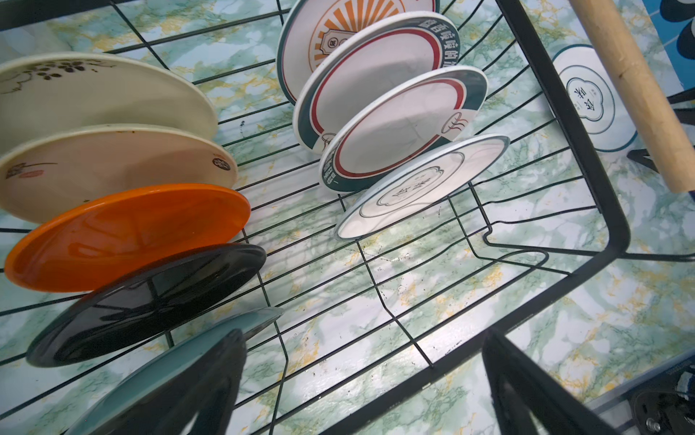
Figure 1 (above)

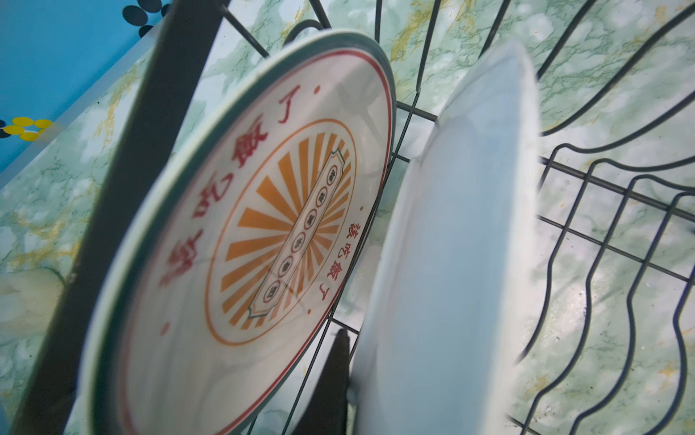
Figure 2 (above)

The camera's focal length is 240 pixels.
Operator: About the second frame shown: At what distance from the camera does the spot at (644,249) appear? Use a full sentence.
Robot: The image puts the spot at (644,249) at a depth of 18.2 cm.
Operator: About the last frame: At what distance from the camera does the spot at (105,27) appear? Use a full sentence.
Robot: The spot at (105,27) sits 25.7 cm from the camera.
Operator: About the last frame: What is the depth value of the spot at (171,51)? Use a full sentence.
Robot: The spot at (171,51) sits 7.1 cm from the camera.
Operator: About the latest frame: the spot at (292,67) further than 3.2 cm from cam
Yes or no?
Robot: yes
